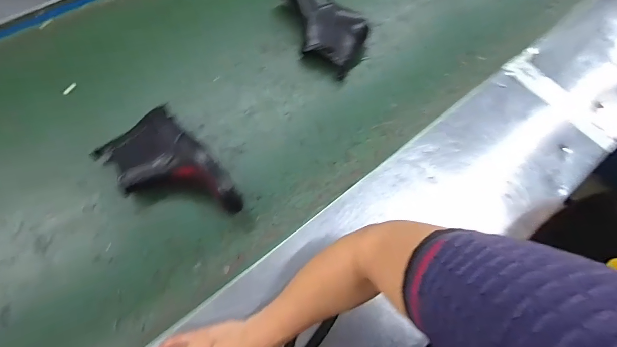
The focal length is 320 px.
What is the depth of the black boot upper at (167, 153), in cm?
53.5
